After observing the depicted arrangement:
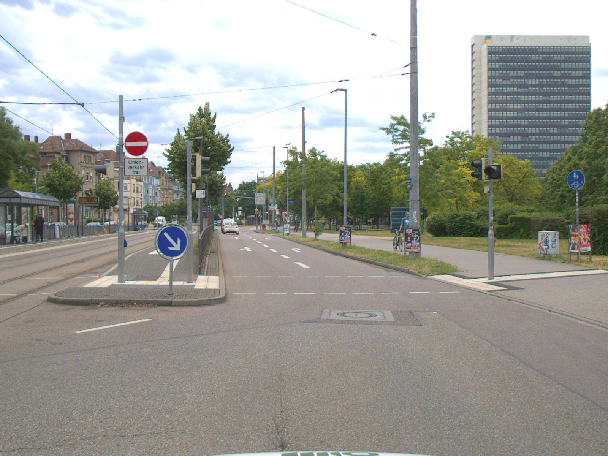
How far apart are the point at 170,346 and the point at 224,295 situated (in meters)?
4.46

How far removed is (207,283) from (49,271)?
6642 millimetres

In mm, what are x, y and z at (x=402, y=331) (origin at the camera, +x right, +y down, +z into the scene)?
(1454, 1447, 9065)

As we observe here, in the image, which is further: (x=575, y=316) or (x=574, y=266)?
(x=574, y=266)

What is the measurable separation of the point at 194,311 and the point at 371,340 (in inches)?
149

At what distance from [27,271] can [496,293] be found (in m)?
14.0

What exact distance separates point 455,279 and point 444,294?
11.7ft

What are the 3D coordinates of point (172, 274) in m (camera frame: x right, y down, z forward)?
(-3.72, 1.27, 17.35)

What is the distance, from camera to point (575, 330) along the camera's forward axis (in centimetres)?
911

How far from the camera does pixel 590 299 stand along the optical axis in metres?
12.1

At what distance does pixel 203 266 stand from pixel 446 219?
35.6 m

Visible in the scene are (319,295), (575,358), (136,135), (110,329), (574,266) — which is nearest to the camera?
(575,358)

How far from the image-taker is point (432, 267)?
64.4 feet

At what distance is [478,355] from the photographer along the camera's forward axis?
7.54 metres

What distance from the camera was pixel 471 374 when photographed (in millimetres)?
6492

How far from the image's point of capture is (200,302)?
11.6 m

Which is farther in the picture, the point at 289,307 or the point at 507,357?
the point at 289,307

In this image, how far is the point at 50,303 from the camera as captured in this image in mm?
11268

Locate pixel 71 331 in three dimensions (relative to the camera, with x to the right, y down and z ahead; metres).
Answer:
(-3.23, 1.37, 8.49)

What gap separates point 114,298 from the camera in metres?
11.2

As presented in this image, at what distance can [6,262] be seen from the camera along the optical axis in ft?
77.2

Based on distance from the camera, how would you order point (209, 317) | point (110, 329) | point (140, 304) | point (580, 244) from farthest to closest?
point (580, 244), point (140, 304), point (209, 317), point (110, 329)

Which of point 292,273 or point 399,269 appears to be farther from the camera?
point 399,269
